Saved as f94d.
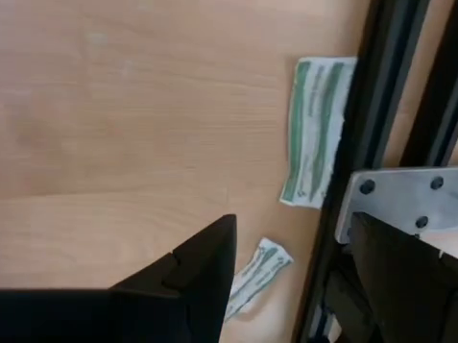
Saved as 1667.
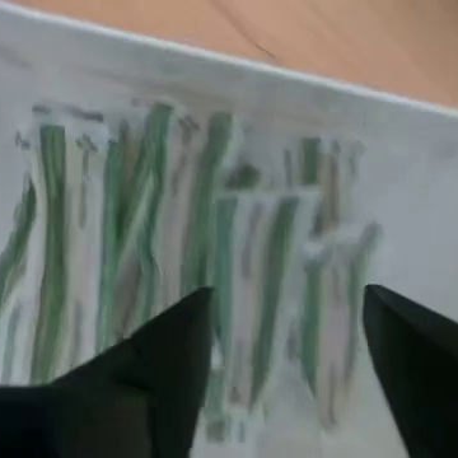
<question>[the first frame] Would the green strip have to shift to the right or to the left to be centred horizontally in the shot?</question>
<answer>left</answer>
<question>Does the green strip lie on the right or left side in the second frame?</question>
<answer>left</answer>
